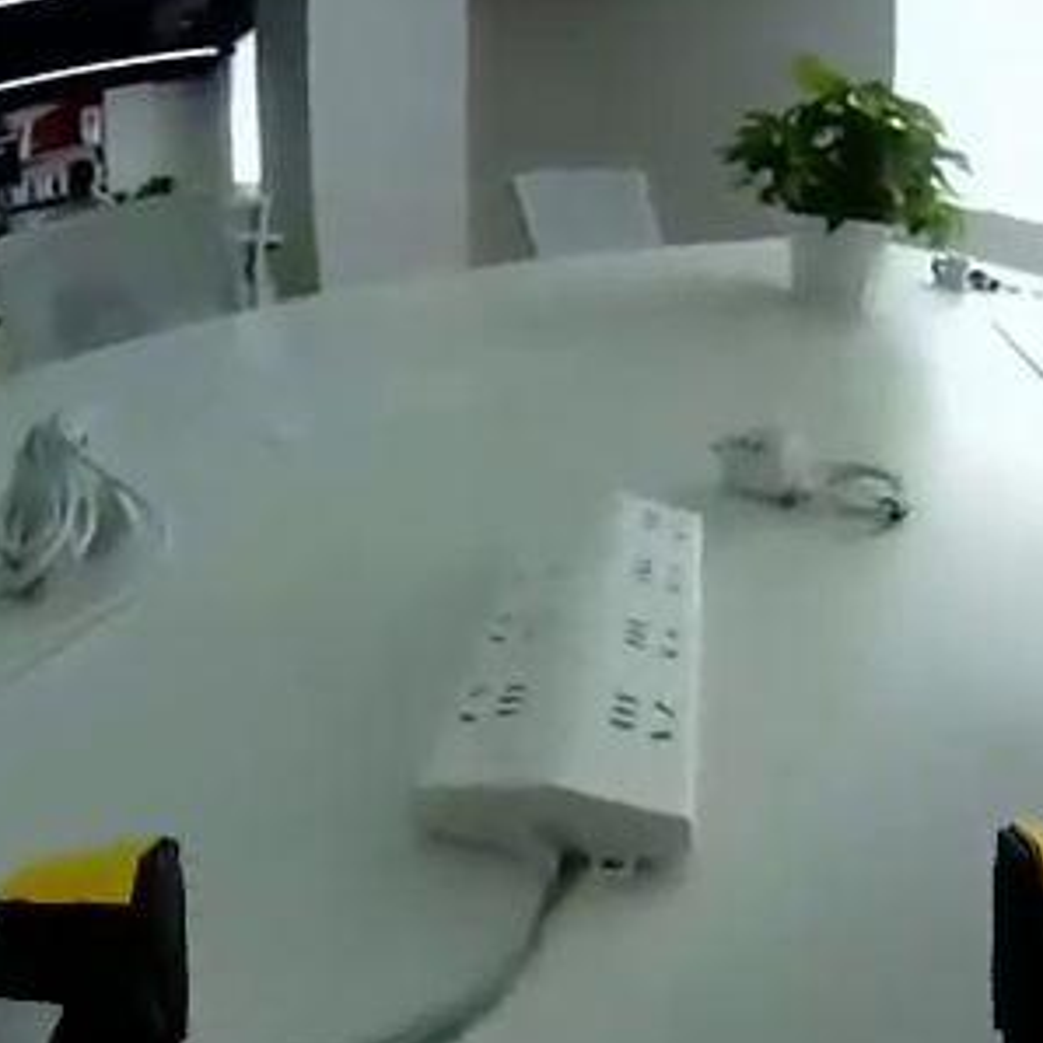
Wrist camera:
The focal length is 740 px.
If this photo were mirrored left to right, would the plant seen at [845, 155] end up on the left half?
Answer: yes
After rotating the image 180 degrees, is the wide white power strip on the right or left of the plant?
Answer: right
If the wide white power strip and the plant were slid sideways until both sat on one line of sight from the camera, which would block the view of the other, the plant or the wide white power strip?
Answer: the wide white power strip
Suppose you tipped the photo onto its side so its top edge faced right. Which of the wide white power strip or the plant would sit nearer the left edge?
Answer: the wide white power strip
